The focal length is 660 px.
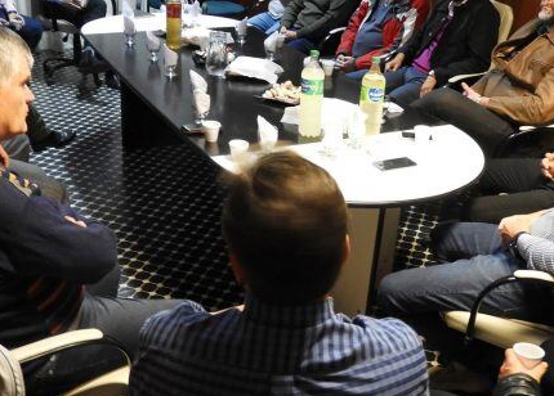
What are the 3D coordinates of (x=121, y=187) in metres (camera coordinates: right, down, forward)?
(-0.79, -0.06, 3.38)

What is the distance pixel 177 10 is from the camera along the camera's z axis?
3.35 m

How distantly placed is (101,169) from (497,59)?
2.17 m

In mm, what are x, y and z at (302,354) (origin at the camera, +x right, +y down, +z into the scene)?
(34, 212, 910)

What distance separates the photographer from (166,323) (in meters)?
0.99

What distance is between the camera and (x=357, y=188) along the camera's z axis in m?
1.99

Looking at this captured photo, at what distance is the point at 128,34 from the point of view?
3643 millimetres

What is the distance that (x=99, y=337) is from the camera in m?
1.37

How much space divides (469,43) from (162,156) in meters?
1.84

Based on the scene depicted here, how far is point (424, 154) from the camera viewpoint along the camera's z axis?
2.28m

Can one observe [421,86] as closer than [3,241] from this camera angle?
No

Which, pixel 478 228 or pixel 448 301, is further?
pixel 478 228

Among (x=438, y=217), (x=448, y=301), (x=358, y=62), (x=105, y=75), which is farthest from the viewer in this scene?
(x=105, y=75)

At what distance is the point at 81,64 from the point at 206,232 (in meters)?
2.53

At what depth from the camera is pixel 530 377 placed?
1.41m

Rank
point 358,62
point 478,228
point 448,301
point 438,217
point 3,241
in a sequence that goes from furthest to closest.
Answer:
point 358,62 > point 438,217 > point 478,228 > point 448,301 > point 3,241

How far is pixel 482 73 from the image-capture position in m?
3.57

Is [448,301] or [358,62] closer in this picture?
[448,301]

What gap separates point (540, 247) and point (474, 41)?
2.18 metres

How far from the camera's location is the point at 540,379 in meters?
1.51

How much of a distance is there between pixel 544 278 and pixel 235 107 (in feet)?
4.59

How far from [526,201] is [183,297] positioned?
1317 mm

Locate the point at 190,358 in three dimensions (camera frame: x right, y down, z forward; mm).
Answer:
(-121, 222, 933)
